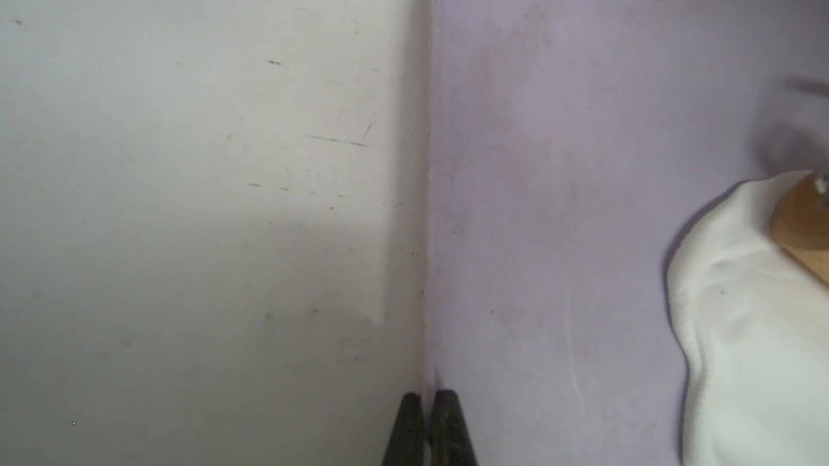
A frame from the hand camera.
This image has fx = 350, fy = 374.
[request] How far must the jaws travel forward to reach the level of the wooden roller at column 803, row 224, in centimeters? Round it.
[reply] 3 cm.
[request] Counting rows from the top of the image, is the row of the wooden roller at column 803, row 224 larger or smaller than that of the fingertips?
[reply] Smaller.
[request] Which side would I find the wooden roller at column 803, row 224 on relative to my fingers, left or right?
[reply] Right.
